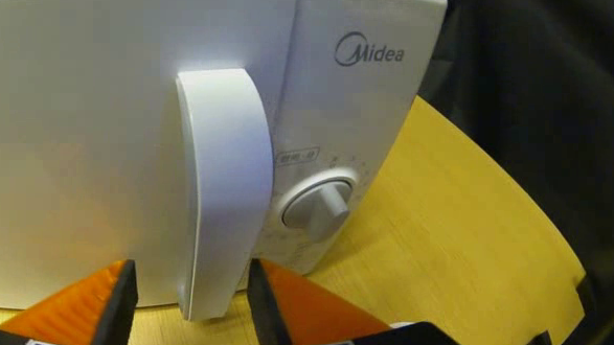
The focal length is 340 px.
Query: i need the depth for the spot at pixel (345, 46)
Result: Roughly 9.6 centimetres from the viewpoint.
